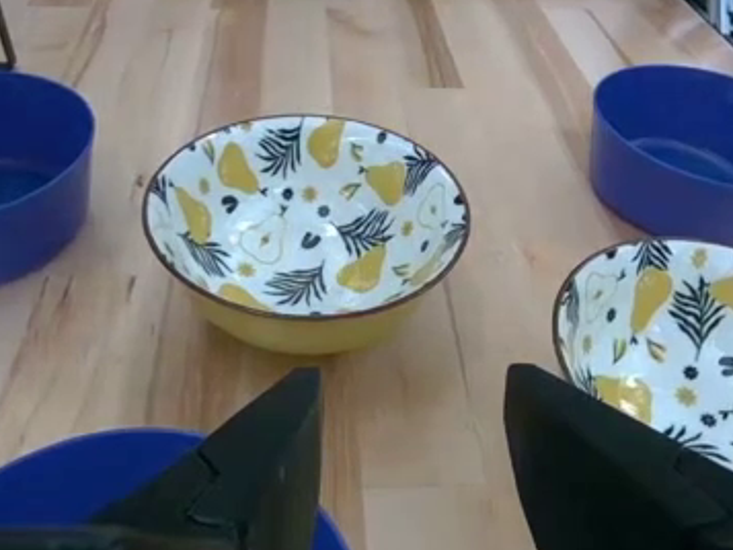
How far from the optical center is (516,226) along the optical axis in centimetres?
34.5

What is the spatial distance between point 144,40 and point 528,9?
31.2 cm

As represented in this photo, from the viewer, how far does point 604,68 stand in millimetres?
489

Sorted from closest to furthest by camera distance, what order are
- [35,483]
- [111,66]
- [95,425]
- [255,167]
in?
1. [35,483]
2. [95,425]
3. [255,167]
4. [111,66]

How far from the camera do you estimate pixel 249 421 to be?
82 millimetres

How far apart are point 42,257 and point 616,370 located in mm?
248

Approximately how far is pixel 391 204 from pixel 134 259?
0.121 m

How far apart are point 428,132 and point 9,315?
9.87 inches

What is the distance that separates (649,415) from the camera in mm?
253

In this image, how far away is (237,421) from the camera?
0.082m

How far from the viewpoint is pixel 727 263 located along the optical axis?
9.86 inches

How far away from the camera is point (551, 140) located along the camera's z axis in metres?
0.411

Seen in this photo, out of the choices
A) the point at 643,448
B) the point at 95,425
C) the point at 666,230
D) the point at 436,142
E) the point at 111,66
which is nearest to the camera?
the point at 643,448

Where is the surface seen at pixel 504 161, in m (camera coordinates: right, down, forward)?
(0.080, -0.066, 0.390)

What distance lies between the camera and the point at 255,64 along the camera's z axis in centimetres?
45.5

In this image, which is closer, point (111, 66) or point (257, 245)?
point (257, 245)

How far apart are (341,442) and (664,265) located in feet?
0.454

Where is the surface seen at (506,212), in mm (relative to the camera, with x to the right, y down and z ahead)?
(74, -33, 353)

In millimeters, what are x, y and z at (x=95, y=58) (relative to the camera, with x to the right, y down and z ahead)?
(-182, -146, 445)

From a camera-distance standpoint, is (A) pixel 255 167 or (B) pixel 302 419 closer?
(B) pixel 302 419

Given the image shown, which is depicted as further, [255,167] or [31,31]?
[31,31]

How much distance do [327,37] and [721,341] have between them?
1.154 feet

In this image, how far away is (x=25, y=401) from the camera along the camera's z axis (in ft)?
0.805
